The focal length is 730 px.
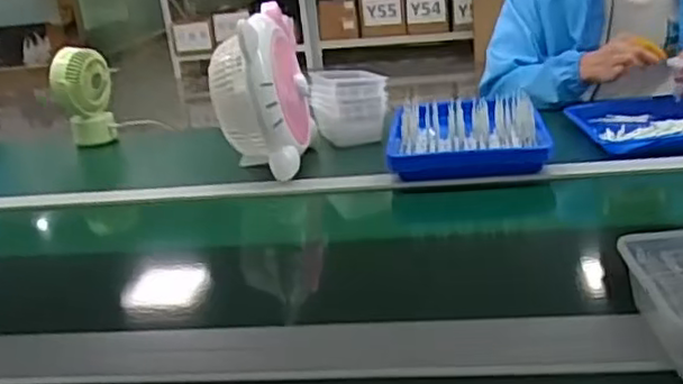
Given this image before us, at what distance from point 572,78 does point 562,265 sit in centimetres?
39.0

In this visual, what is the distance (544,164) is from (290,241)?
0.429 meters

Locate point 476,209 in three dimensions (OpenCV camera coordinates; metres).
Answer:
(0.219, 0.028, 1.168)

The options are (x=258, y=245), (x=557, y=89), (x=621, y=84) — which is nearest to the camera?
(x=258, y=245)

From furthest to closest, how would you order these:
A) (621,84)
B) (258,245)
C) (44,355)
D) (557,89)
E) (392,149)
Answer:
1. (44,355)
2. (621,84)
3. (557,89)
4. (258,245)
5. (392,149)

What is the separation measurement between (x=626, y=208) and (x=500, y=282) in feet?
1.667

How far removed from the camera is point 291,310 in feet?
4.248

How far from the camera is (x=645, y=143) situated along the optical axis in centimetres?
111.8

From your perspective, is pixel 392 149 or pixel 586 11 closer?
pixel 392 149

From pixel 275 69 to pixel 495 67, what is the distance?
1.794 ft

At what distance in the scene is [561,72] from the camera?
1.374m

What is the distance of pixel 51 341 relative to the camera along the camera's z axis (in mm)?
1780

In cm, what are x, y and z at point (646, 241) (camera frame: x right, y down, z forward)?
(28.9, 4.7, 67.8)

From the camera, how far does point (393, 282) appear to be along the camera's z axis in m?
1.399

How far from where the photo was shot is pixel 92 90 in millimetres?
1507

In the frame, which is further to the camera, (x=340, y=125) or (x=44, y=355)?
(x=44, y=355)

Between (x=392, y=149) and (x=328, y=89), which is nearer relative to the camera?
(x=392, y=149)

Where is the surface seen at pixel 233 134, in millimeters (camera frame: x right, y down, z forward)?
(-171, -92, 1156)

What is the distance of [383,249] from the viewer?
140.6 centimetres

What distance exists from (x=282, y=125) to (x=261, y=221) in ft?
0.577

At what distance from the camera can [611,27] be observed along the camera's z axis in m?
1.490

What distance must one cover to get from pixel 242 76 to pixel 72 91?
474 millimetres

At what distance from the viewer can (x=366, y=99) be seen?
51.05 inches
